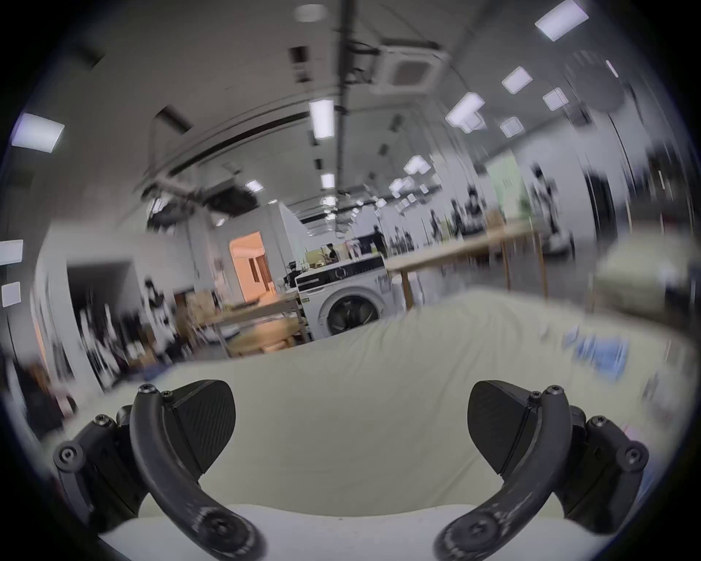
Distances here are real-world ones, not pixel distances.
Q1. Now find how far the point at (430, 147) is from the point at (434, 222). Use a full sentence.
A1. Measured point to point, the point at (434, 222) and the point at (430, 147) are 2.54 meters apart.

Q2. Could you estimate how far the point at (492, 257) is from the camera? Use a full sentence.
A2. Measured from the camera, the point at (492, 257) is 3.45 meters away.

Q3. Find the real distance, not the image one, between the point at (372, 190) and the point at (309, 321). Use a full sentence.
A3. Taking depth into account, the point at (372, 190) and the point at (309, 321) are 7.97 meters apart.

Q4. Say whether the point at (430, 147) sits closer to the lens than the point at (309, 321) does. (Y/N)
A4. N

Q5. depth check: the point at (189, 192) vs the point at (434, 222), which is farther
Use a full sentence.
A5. As for the point at (189, 192) and the point at (434, 222), the farther away is the point at (434, 222).

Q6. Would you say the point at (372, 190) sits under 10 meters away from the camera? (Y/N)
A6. Y

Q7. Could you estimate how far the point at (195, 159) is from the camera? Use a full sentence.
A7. The point at (195, 159) lies at roughly 2.87 meters from the camera.

